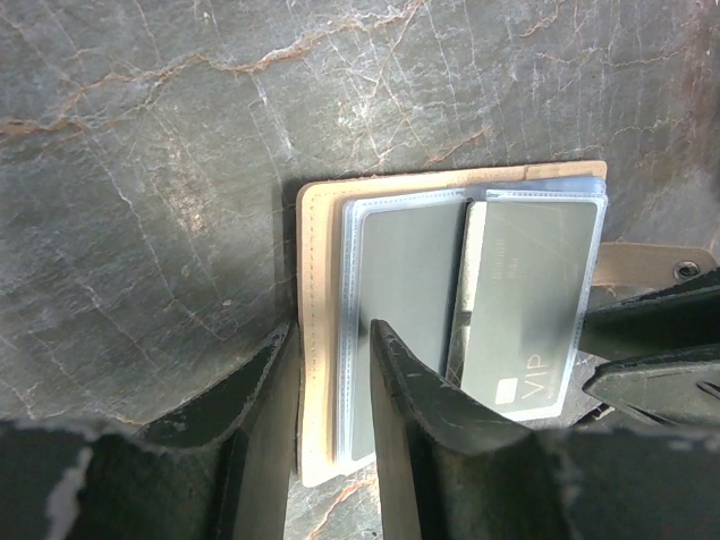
Question: How far back from the lens is the surface at column 167, row 163 in cm?
Answer: I'd say 11.7 centimetres.

Question: Is the surface at column 245, row 512 more in the foreground than the surface at column 294, row 85?
Answer: yep

Question: Which of the surface at column 244, row 512 and the surface at column 705, row 363 is at the front, depth-wise?
Answer: The surface at column 244, row 512, I think.

Question: i need the depth for the surface at column 100, row 263
(in cm)
Answer: The camera is 11.4 centimetres from the surface at column 100, row 263.

Question: Please report the distance between the lens and the surface at column 714, row 398. (in cm)
Answer: About 17.6 centimetres from the camera.

Question: Estimate the true distance between the surface at column 714, row 398 and the surface at column 705, row 363. (in cm)
Answer: Roughly 1.8 centimetres.

